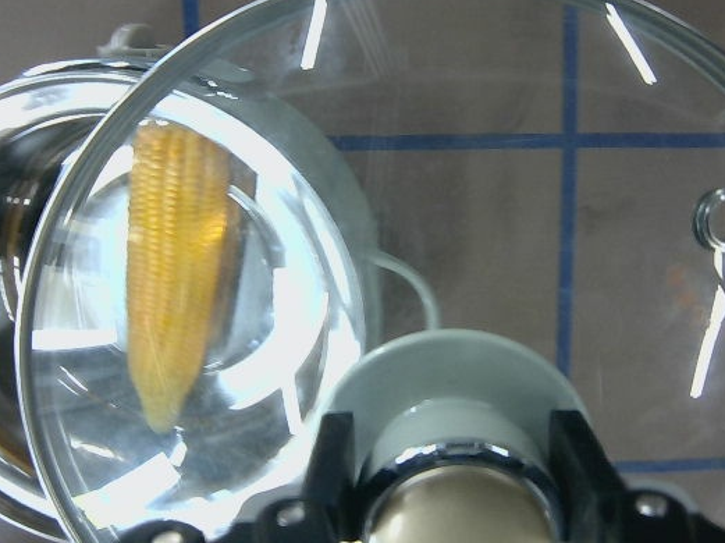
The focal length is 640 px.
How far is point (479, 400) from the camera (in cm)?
15.0
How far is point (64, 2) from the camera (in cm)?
41.9
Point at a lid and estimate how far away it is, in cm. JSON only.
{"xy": [586, 188], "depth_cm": 43.9}
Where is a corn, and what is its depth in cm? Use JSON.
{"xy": [178, 216], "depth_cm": 27.5}
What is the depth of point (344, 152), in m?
0.422
